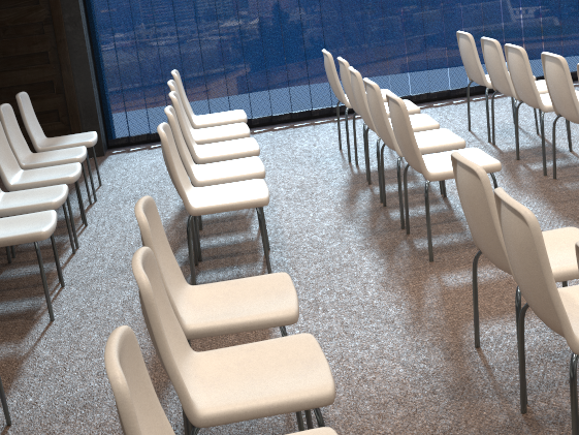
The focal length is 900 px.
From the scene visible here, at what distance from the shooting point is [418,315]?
14.2ft

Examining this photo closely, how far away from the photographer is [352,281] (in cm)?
483

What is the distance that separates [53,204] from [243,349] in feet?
8.58

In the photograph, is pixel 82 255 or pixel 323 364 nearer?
pixel 323 364

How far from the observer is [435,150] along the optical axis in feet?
17.9

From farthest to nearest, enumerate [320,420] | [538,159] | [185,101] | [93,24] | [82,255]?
[93,24]
[185,101]
[538,159]
[82,255]
[320,420]

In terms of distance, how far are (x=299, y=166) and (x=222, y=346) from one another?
327cm

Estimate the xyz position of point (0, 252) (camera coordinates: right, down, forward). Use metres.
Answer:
(-1.94, 0.23, 6.16)

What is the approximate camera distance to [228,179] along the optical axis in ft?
17.7

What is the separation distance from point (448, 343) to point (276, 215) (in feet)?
7.71

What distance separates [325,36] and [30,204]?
14.2 ft

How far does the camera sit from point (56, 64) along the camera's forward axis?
849 cm

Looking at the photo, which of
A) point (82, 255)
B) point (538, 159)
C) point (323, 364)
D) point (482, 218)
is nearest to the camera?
point (323, 364)

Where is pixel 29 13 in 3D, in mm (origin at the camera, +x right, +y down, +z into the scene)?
(-2444, -1902, 8334)

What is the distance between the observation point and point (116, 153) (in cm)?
883

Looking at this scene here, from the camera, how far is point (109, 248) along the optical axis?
5.93 meters

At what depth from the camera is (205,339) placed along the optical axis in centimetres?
438

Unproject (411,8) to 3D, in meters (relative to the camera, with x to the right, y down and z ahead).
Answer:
(1.23, -2.09, 8.90)

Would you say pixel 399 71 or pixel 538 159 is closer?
pixel 538 159

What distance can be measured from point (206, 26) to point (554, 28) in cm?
357

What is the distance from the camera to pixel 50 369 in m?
4.29

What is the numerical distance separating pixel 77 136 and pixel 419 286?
3.74m

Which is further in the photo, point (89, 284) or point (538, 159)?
point (538, 159)
